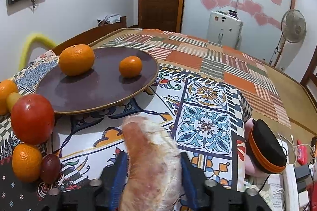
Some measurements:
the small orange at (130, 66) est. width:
3 centimeters
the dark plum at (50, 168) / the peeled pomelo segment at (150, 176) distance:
9 centimeters
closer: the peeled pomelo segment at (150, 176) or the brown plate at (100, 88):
The peeled pomelo segment
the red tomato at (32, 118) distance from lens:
9 centimeters
